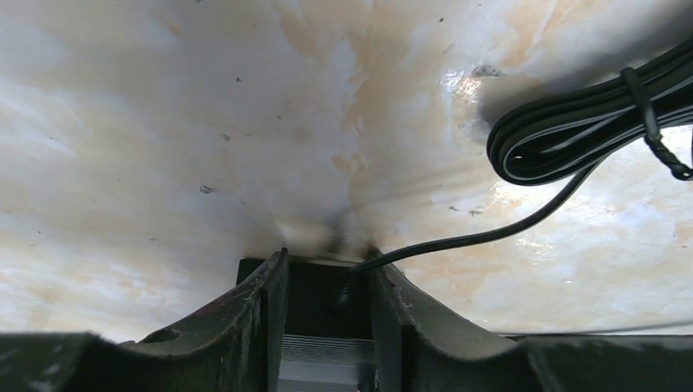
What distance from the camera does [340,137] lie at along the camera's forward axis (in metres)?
0.10

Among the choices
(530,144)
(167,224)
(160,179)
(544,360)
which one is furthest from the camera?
(167,224)

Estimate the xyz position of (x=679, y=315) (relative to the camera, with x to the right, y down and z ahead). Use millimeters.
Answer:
(155, 56, 182)

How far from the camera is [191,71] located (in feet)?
0.28

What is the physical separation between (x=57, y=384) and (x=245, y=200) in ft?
0.31

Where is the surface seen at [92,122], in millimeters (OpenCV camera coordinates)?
(-65, -19, 97)

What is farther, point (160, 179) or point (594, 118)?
point (160, 179)

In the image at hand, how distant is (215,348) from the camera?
0.200ft

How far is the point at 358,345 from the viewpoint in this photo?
0.485ft

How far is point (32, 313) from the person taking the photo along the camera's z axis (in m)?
0.23

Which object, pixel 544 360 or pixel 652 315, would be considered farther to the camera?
pixel 652 315

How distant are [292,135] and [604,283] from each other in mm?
143

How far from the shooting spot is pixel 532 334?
0.704ft

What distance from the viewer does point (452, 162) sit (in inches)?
4.11

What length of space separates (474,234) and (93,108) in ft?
0.39

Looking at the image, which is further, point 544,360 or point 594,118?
point 594,118

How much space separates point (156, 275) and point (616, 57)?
0.18 m

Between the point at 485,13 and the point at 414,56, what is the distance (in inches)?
0.59

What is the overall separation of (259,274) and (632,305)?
16.9cm

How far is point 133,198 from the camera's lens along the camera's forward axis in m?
0.12

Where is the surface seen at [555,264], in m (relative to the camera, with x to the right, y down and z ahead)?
(0.079, 0.026, 0.148)

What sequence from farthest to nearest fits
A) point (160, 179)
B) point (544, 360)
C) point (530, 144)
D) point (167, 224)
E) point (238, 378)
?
1. point (167, 224)
2. point (160, 179)
3. point (530, 144)
4. point (238, 378)
5. point (544, 360)

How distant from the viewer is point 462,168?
10.6 centimetres
